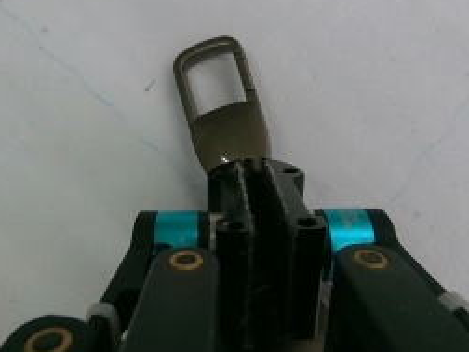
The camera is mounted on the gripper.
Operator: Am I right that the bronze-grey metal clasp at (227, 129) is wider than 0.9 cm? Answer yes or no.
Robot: yes
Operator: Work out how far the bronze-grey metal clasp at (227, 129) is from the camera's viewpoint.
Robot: 9.2 cm
